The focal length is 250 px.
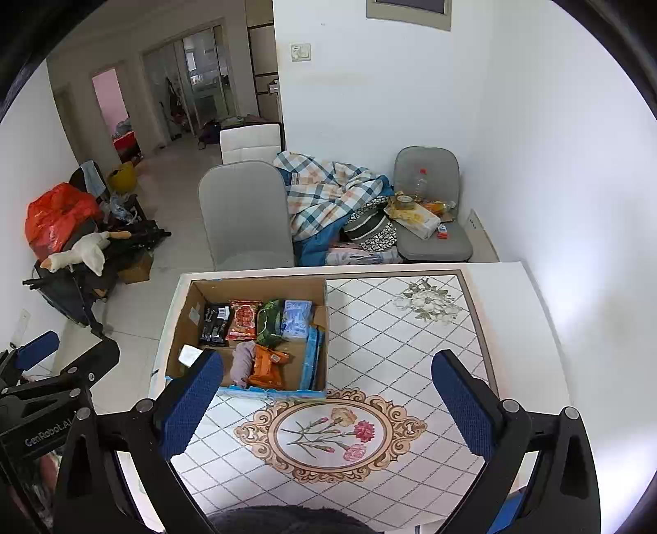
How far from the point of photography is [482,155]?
972 millimetres

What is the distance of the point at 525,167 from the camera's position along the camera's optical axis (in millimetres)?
677

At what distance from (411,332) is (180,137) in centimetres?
534.9

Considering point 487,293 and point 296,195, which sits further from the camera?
point 296,195

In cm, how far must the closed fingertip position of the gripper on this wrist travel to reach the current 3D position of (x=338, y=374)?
44.8

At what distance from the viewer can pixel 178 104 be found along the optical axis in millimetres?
3394

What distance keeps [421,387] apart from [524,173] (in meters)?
0.87

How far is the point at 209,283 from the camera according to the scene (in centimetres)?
57.7

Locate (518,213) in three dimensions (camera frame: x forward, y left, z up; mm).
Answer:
(769, -765, 259)

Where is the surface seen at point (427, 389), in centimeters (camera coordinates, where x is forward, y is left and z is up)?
(50.5, -22.9, -25.1)

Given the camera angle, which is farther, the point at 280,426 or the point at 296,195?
the point at 296,195

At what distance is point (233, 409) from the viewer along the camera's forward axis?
487 millimetres

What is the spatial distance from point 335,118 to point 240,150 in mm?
632

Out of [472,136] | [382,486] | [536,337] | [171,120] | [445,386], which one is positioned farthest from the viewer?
[171,120]

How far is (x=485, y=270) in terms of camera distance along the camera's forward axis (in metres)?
0.70

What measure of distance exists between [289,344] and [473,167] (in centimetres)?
125.2

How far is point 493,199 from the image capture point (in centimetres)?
95.0

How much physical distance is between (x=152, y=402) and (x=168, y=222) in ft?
8.46

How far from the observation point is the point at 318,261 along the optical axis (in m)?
1.23

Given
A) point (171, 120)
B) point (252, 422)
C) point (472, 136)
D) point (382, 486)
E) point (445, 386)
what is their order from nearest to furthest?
point (445, 386), point (382, 486), point (252, 422), point (472, 136), point (171, 120)

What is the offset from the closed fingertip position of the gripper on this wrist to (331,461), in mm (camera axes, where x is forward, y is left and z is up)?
(290, -9, -336)

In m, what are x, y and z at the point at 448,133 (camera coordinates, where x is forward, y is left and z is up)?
(1.055, -0.639, 0.758)

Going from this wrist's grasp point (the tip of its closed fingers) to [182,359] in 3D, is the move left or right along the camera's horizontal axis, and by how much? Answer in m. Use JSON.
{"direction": "left", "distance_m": 0.304}

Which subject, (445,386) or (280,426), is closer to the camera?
(445,386)

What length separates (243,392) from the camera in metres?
0.43

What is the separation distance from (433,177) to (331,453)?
4.287 feet

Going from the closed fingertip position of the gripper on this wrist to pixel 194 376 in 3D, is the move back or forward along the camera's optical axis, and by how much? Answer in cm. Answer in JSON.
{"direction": "back", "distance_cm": 4.5}
